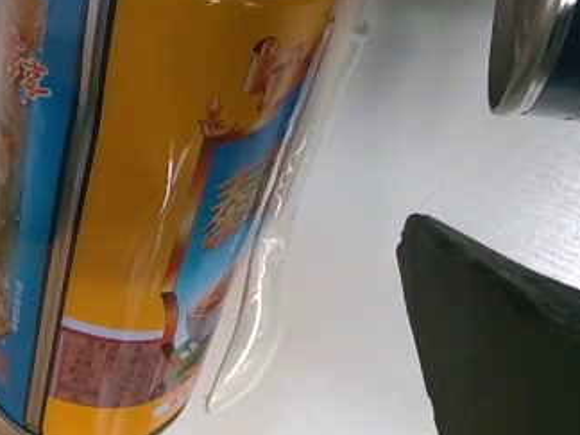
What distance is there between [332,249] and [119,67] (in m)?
0.104

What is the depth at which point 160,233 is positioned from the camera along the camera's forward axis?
139 mm

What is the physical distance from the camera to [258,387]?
0.800 ft

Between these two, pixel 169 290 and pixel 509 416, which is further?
pixel 169 290

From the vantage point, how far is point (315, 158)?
0.624 ft

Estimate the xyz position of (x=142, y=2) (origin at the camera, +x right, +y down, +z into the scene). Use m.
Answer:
(-0.024, -0.035, 0.109)

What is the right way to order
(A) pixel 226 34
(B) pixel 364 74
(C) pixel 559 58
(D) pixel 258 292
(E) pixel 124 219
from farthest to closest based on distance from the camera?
(D) pixel 258 292, (B) pixel 364 74, (E) pixel 124 219, (A) pixel 226 34, (C) pixel 559 58

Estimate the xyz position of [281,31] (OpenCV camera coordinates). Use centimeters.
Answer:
(-0.1, -3.2, 11.9)

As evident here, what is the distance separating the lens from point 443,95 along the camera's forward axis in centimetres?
17.3

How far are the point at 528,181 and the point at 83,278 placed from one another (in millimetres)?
110

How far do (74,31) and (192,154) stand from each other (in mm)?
31

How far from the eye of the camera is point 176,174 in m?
0.131

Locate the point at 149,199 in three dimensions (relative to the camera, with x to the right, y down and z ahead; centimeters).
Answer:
(-2.7, -0.3, 13.4)

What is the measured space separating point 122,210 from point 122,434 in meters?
0.073

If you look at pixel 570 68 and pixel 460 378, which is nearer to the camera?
pixel 570 68

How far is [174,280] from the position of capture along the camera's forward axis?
14.9 centimetres

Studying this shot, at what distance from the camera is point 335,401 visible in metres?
0.238

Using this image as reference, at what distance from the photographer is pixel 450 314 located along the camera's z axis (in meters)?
0.128

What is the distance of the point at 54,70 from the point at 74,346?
0.068 meters

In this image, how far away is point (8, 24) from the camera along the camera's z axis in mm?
123

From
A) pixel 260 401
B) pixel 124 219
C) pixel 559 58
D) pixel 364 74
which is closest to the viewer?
pixel 559 58

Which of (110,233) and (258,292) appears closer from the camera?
(110,233)

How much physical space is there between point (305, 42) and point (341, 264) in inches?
3.66
